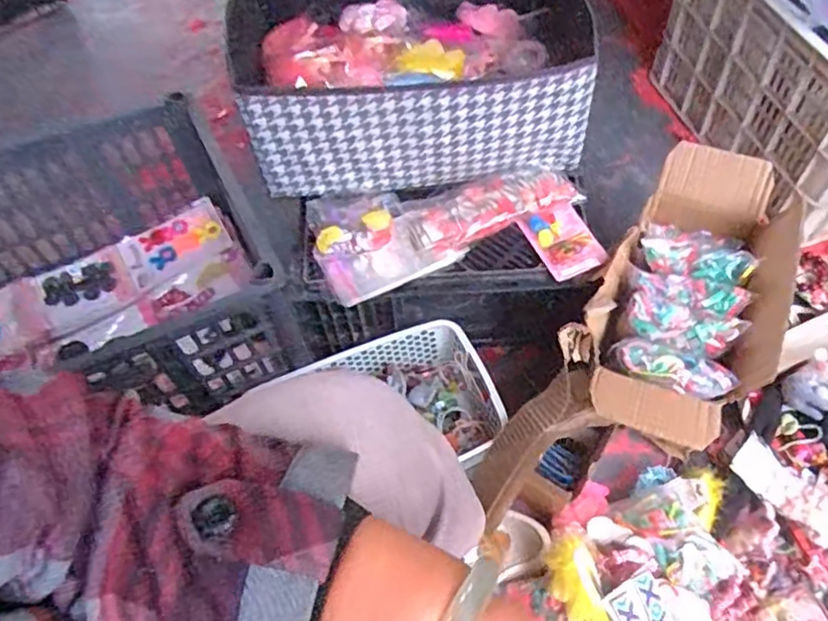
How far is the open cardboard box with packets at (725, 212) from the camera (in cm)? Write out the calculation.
Edge pixels: (768, 161), (611, 423)
True size ~ 36.8 cm
Apparent size = sqrt((768 - 611)**2 + (423 - 161)**2) = 305 px
Focal length ~ 640 px
Distance = focal length * true size / apparent size = 640 * 36.8 / 305 = 77.2 cm
